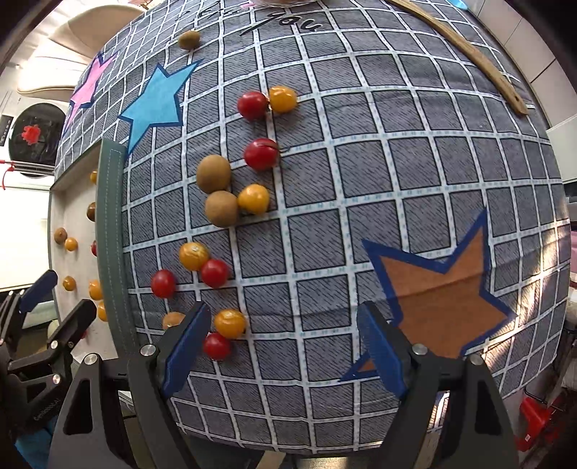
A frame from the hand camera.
distance camera the point at column 362, row 350 Around 13.7 centimeters.
What's the depth to the point at column 214, row 192? Looks like 13.9 centimeters.
closest to cam between the point at column 147, row 188 and the point at column 373, row 125? Closer: the point at column 373, row 125
What's the distance to the point at column 220, row 184 from the camera position? Approximately 14.2 centimeters.
distance the point at column 214, row 192 and the point at column 220, row 184 Roughly 0.7 centimeters.
I'd like the distance from the camera to the point at column 266, row 57. Approximately 14.1 centimeters.
